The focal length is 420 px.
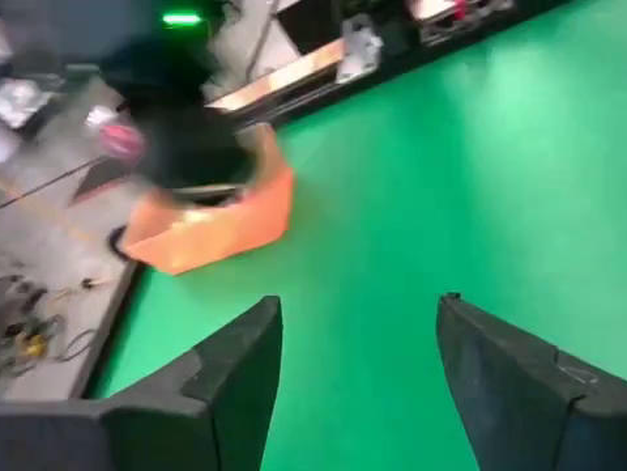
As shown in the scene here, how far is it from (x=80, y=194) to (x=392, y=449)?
12.423 feet

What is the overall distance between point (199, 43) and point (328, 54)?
403 mm

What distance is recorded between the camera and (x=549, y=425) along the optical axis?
0.201 feet

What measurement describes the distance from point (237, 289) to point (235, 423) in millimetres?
363

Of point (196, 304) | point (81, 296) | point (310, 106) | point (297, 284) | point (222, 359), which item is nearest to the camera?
point (222, 359)

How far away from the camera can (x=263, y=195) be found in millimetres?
411

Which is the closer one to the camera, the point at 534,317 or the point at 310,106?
the point at 534,317

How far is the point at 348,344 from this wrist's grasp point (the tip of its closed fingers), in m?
0.220

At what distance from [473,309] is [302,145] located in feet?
1.468

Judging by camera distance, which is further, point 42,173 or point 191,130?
point 42,173

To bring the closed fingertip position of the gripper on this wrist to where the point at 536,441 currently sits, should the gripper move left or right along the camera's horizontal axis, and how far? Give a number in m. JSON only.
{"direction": "right", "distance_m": 0.022}

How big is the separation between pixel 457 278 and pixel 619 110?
182mm

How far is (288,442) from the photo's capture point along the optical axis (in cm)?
29.7

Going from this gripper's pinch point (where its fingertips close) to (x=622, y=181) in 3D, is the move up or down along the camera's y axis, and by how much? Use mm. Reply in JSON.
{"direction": "up", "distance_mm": 57}

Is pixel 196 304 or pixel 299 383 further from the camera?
pixel 196 304

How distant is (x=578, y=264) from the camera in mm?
265

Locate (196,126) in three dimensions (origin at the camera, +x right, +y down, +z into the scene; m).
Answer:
(-0.070, -0.066, 0.257)

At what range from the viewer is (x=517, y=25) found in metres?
0.445

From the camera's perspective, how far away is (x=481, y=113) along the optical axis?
1.294 ft

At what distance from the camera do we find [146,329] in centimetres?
46.5

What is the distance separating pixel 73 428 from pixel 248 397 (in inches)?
1.68

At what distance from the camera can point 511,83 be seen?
397 millimetres

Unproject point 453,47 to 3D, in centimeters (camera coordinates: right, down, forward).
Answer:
(15.9, -21.2, 47.4)

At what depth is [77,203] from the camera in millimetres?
3387

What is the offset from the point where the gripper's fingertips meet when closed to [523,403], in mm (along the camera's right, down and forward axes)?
(22, 7, -42)

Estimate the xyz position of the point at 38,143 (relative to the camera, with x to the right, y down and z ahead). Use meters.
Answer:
(-3.353, -1.122, 5.200)

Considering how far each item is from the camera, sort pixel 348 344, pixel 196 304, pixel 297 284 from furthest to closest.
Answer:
1. pixel 196 304
2. pixel 297 284
3. pixel 348 344
